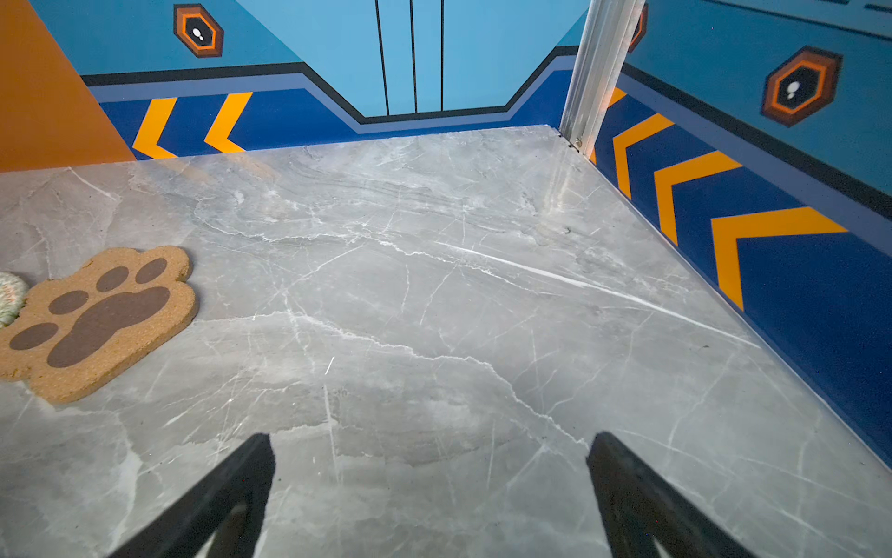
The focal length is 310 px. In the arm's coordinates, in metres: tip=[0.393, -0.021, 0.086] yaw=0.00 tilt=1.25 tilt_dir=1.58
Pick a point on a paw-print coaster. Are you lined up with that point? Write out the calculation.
Paw-print coaster: pixel (97, 318)
Where the gripper would land if lowered vertically: (434, 505)
Gap right in the image ≈ -0.231 m
Gap up in the image ≈ 0.100 m
Image right, in the arm's axes = (cos(yaw), sin(yaw)) = (cos(0.00), sin(0.00)) = (1.000, 0.000)
Image up, in the arm's axes = (-sin(yaw), cos(yaw)) = (0.000, 1.000)
Move = gap right * image right + gap up * image up = -0.231 * (1.000, 0.000) + 0.100 * (0.000, 1.000) = (-0.231, 0.100) m
Goal = tip + move = (0.393, -0.021) + (-0.231, 0.100) = (0.162, 0.079) m
Distance to move = sqrt((-0.231)^2 + 0.100^2) = 0.252 m
Lined up (within 0.02 m)? 0.252 >= 0.02, so no
